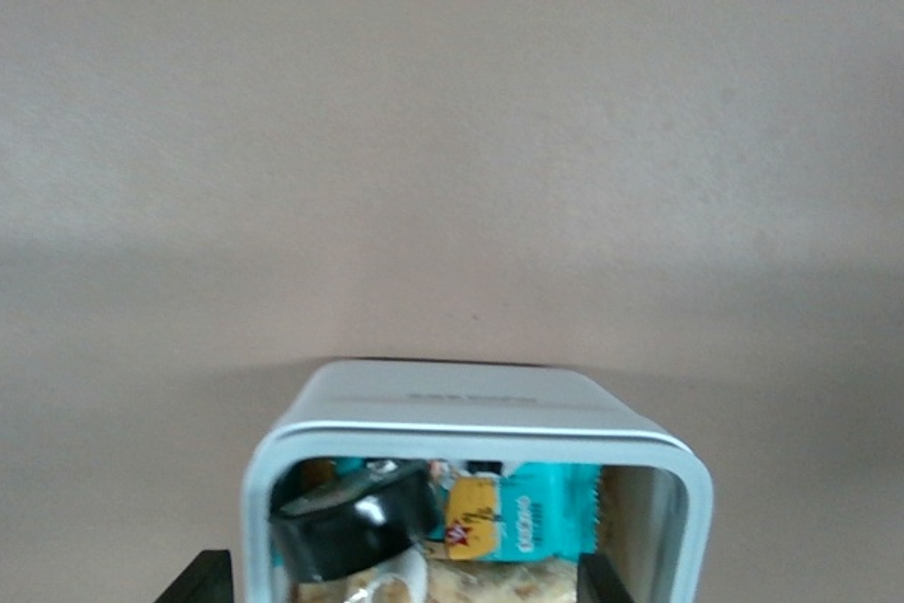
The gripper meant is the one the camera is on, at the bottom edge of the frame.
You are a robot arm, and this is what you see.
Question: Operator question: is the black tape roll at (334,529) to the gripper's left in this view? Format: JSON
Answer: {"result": true}

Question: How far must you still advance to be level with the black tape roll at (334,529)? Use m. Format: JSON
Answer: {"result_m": 0.013}

